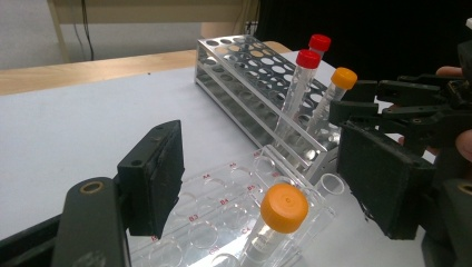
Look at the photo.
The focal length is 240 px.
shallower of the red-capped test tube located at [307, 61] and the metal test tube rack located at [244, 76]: red-capped test tube
